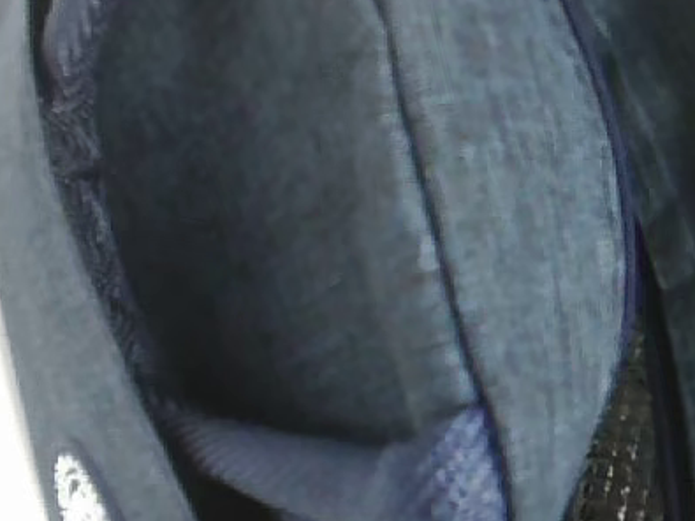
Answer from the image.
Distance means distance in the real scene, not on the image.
How far are point [435, 169] and point [671, 300] from each other? Round it.

I get 0.06 metres.

What's the camera's distance to point [430, 51]? Round it.

Its depth is about 0.10 metres.

Which is closer to the camera if you compare point [0, 495] and point [426, 171]?

Should be point [426, 171].

how far point [435, 14] from point [0, 495]
Round it.

About 0.22 metres, straight-line.

Guess how far point [435, 169] is from the lens. Round it.

It's 0.10 metres away.

Depth reading at point [671, 300]? Round it.

Somewhere near 0.14 metres.

